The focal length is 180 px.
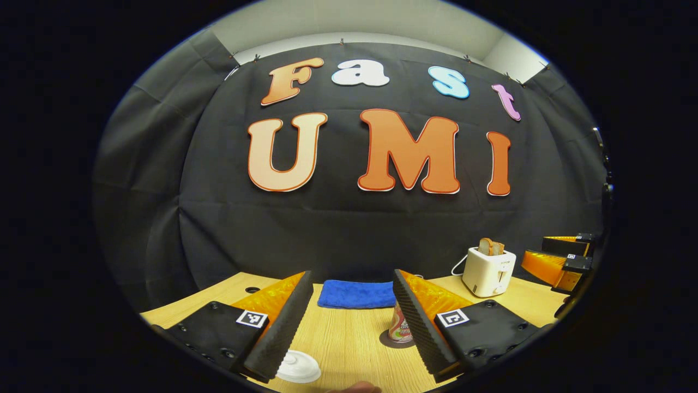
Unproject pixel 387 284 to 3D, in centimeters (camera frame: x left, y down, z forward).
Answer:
(-13.7, 34.3, 55.0)

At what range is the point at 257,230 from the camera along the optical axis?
0.590 meters

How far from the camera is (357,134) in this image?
54.8cm

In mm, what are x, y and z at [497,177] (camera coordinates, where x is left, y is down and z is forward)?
(-588, -103, 505)

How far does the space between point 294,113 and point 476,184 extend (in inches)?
29.29

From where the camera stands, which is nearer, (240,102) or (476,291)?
(476,291)

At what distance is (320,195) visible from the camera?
570 millimetres

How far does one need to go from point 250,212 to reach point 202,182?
27.9 centimetres

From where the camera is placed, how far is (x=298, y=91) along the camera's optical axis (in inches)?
22.31

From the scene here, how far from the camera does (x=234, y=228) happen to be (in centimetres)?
57.9

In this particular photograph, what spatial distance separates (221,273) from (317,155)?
0.720 m

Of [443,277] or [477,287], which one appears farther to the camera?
[443,277]

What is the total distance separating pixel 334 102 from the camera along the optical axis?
555 mm

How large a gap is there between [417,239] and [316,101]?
2.232 feet

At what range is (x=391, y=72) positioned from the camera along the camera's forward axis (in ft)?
1.757

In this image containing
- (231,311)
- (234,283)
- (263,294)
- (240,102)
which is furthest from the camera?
(240,102)

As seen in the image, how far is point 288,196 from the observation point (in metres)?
0.578
